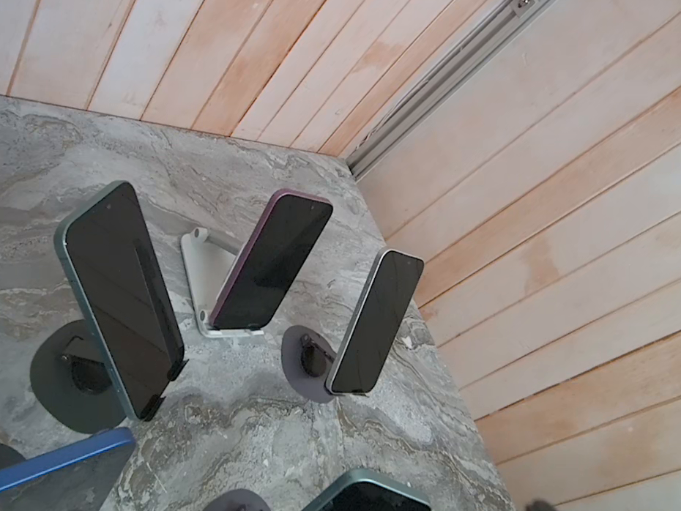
In the camera image, which way does the gripper travel when it goes straight from the blue-edged phone at pixel (x=0, y=510) over to the dark-edged phone at pixel (x=293, y=221): left or right? right
Is the blue-edged phone at pixel (x=0, y=510) lost if only the left half of the frame is kept? no
If the gripper always grabs whichever remaining object is closest to the camera, would it grab the dark-edged phone at pixel (x=293, y=221) later than the blue-edged phone at pixel (x=0, y=510)? yes
